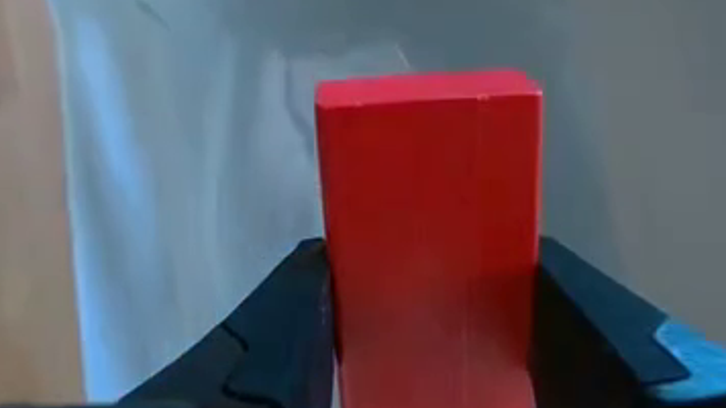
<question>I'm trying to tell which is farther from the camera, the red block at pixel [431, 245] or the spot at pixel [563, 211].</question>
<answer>I think the spot at pixel [563, 211].</answer>
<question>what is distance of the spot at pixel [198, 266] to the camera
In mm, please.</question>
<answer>About 195 mm.</answer>
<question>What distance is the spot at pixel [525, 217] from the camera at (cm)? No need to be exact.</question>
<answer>Its depth is about 9 cm.</answer>
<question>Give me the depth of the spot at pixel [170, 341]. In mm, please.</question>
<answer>That's 186 mm.</answer>
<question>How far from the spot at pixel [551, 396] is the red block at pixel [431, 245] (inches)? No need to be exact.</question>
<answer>Approximately 1 in.</answer>
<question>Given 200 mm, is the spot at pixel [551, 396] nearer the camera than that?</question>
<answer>Yes</answer>
